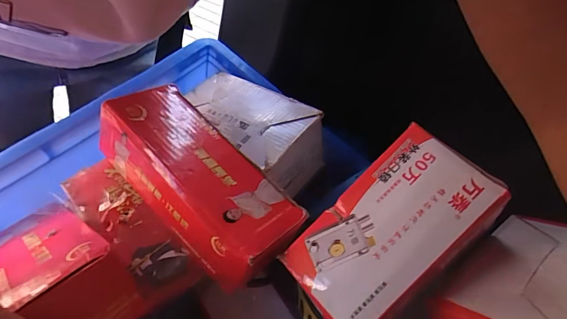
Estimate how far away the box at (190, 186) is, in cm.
28.8
